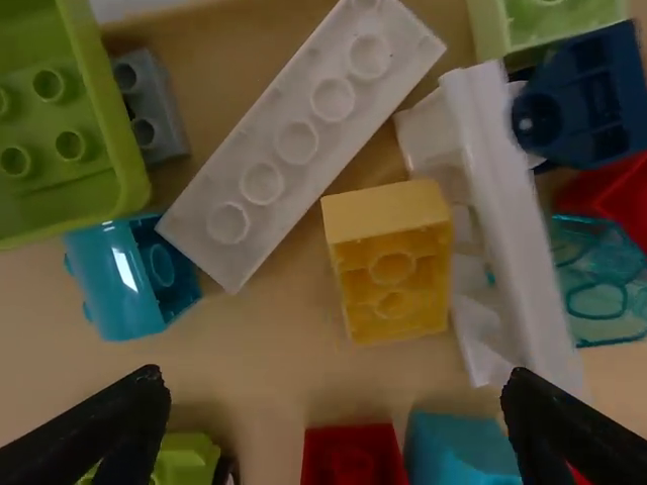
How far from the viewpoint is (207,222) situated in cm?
12.0

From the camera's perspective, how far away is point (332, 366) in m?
0.14

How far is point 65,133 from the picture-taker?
10.7 centimetres

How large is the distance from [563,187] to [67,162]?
150mm

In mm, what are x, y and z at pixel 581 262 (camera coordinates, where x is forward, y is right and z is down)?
(108, 69, 4)

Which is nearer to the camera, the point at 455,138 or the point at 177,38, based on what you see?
the point at 455,138

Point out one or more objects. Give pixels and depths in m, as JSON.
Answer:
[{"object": "long white block", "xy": [297, 133], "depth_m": 0.117}, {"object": "yellow block", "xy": [389, 261], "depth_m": 0.108}]

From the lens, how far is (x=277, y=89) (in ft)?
0.38

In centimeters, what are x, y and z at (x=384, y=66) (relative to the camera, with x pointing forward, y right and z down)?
(11.5, 1.5, -5.3)

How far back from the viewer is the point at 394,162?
0.13 m

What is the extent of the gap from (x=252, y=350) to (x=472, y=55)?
122mm

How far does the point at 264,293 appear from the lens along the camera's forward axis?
0.446 ft

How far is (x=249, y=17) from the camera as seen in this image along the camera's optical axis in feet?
0.40

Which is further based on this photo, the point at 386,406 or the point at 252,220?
the point at 386,406

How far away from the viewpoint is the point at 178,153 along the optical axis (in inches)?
4.75

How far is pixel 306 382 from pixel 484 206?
0.288 ft

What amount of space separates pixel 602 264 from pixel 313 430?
4.24 inches

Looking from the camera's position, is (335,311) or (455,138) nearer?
(455,138)
